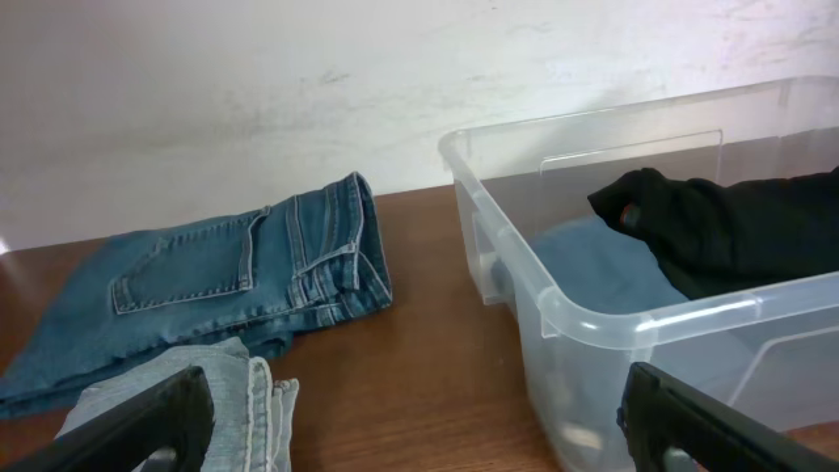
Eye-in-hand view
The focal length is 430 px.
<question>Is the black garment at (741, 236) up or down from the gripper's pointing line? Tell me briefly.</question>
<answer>Go down.</answer>
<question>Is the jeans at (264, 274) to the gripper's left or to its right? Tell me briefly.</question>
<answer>For the jeans at (264, 274), it's left.</answer>
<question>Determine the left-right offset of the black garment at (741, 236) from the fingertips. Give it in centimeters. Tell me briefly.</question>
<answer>That's 25.0 centimetres to the right.</answer>
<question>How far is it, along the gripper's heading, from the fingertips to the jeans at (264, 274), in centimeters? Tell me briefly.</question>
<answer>It's 26.3 centimetres.</answer>
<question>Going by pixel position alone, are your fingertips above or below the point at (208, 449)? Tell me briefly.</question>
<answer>The fingertips appear above the point at (208, 449) in the image.</answer>
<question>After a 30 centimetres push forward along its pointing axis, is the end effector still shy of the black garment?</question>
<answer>no</answer>
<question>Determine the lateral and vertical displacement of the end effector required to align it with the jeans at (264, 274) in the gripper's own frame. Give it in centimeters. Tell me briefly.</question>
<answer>It's 14.4 centimetres to the left and 13.0 centimetres down.</answer>
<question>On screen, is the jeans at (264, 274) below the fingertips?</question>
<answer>No.</answer>
